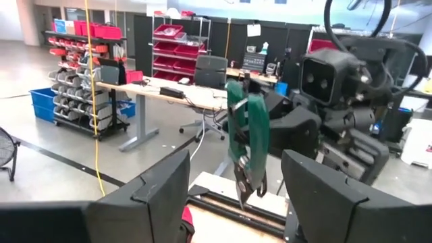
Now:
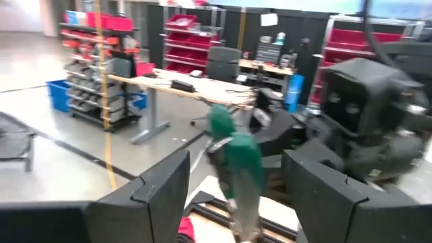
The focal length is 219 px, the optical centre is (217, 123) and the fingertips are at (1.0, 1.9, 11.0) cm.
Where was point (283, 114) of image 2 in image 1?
[273, 93]
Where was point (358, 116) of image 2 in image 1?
[328, 89]
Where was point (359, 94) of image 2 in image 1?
[327, 73]
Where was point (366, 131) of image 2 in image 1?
[334, 98]
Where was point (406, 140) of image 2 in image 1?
[362, 110]
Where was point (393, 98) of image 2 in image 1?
[350, 73]
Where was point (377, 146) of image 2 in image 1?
[343, 110]
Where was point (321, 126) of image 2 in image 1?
[302, 99]
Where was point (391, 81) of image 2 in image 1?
[349, 61]
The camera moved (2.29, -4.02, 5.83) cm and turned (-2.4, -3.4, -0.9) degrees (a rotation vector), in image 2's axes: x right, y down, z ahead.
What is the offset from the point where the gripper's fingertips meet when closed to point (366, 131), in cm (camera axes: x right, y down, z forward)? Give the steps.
Match in image 1: (334, 98)
Lens distortion: small
With the camera's turn undone = (334, 98) rotated by (2.4, 3.4, 0.9) degrees = (352, 90)
Parallax in y = 90 − 131 = -41 px
Pixels from centre = 90 − 123 = -33 px
Depth = (focal length × move down − pixels from centre × move ahead) ÷ parallax = (219 × (-4.02) − (-33) × 5.83) ÷ (-41) = (-880.38 − (-192.39)) ÷ (-41) = -687.99 ÷ (-41) = 16.8 cm
Right of the camera ≈ 11.6 cm
Down from the camera ≈ 0.6 cm
Offset = (right, down, depth) − fingertips = (11.6, 0.6, 16.8) − (1.0, 1.9, 11.0) = (10.6, -1.3, 5.8) cm
Between the fingers? no
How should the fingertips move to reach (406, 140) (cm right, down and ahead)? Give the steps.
Match in image 1: (362, 110)
Lens distortion: small
With the camera's turn undone = (362, 110) rotated by (2.4, 3.4, 0.9) degrees = (382, 102)
Parallax in y = 102 − 140 = -38 px
Pixels from centre = 102 − 123 = -21 px
Depth = (focal length × move down − pixels from centre × move ahead) ÷ parallax = (219 × (-4.02) − (-21) × 5.83) ÷ (-38) = (-880.38 − (-122.43)) ÷ (-38) = -757.95 ÷ (-38) = 19.9 cm
Right of the camera ≈ 17.4 cm
Down from the camera ≈ 1.6 cm
Offset = (right, down, depth) − fingertips = (17.4, 1.6, 19.9) − (1.0, 1.9, 11.0) = (16.4, -0.3, 8.9) cm
Between the fingers? no
